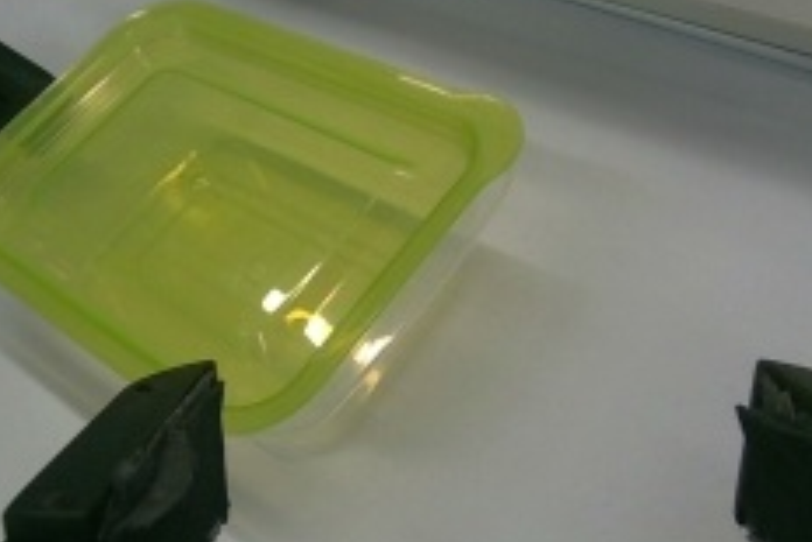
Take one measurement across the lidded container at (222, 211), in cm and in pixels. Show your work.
Actual span ≈ 11.3 cm
Edges: (129, 374), (304, 35)
Apparent span = √((304 - 129)² + (374 - 35)²) = 382 px
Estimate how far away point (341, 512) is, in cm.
20.9
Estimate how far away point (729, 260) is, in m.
0.22
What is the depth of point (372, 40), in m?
0.30
